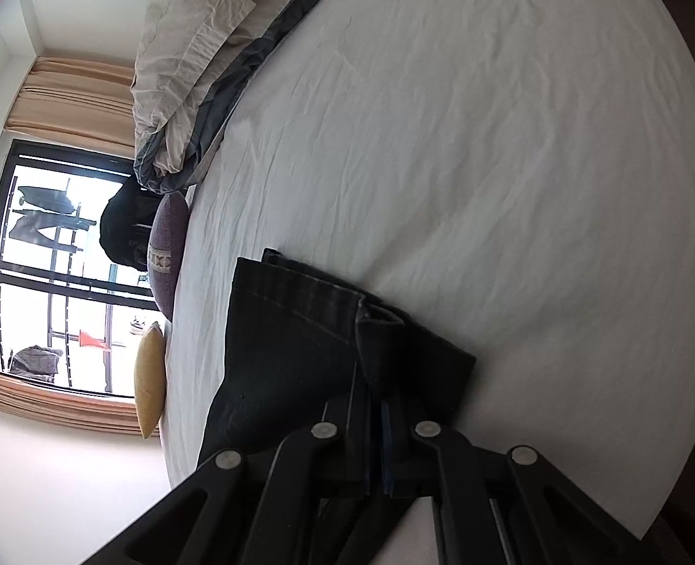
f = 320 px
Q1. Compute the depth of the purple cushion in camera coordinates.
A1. 88.6 cm

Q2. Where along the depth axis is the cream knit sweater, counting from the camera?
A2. No cream knit sweater in view, so I can't say.

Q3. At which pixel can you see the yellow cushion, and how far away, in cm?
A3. (149, 379), 91.6 cm

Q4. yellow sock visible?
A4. No

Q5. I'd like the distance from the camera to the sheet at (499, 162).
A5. 9.8 cm

